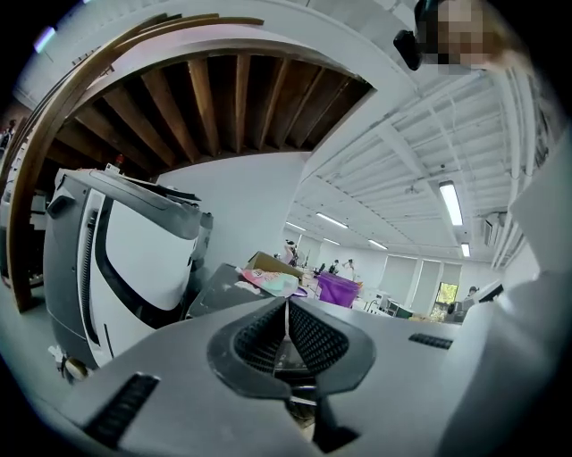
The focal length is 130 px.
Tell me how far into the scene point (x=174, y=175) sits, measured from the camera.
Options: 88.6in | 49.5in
49.5in

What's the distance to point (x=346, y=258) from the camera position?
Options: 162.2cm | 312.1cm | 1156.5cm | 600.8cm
600.8cm

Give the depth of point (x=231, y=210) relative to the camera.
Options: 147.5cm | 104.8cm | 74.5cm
147.5cm

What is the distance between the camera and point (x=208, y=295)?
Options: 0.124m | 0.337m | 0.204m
0.337m

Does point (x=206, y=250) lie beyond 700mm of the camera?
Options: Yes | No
Yes

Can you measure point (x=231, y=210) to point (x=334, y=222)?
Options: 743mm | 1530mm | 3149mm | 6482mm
3149mm

